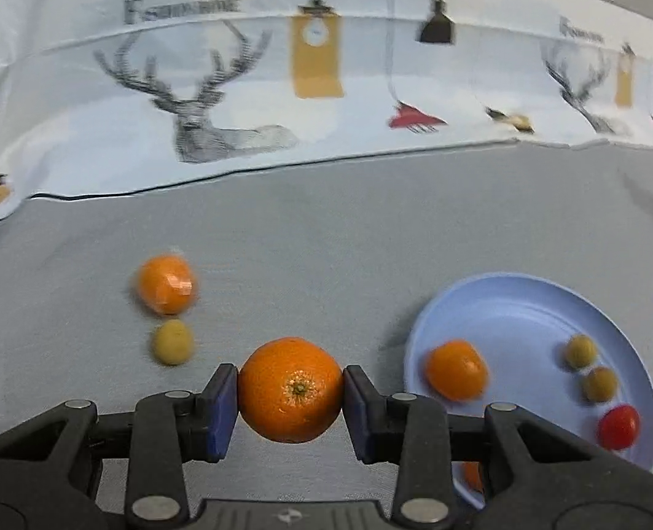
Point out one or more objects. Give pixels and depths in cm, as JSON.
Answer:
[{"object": "orange", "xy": [290, 388], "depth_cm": 13.6}, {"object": "plate", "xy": [520, 302], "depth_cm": 33.0}, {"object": "cloth", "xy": [367, 236], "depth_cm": 37.7}]

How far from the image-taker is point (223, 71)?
0.48 meters

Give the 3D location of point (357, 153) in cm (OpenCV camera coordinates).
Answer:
(3.2, -11.4, 45.7)

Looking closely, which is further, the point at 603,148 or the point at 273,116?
the point at 603,148

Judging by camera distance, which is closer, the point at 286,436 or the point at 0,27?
the point at 286,436

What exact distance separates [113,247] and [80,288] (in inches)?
1.79

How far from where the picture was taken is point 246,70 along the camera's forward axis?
19.24 inches

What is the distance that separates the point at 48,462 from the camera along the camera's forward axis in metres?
0.06

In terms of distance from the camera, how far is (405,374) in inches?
10.34

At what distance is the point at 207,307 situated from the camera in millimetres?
306

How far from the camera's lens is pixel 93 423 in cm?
8.4

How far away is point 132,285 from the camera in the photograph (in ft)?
1.00

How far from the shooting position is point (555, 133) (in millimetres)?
557

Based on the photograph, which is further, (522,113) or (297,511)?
(522,113)

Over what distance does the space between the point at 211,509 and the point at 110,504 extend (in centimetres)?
18.2

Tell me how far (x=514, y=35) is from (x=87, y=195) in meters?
0.60

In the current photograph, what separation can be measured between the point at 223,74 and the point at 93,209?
232 millimetres

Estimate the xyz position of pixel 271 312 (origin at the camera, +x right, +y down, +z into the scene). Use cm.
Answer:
(-3.8, 3.3, 31.1)
